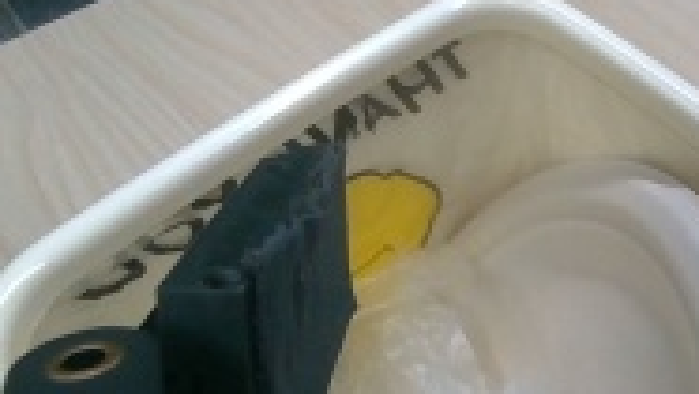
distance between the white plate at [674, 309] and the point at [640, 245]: 0.8 inches.
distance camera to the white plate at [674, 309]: 6.9 inches.
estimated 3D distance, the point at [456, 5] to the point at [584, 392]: 4.1 inches.
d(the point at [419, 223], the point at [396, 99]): 2.1 inches.
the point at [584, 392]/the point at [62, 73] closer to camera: The point at [584, 392].
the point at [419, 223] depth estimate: 10.1 inches.
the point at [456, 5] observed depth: 8.2 inches.
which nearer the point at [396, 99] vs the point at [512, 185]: The point at [396, 99].
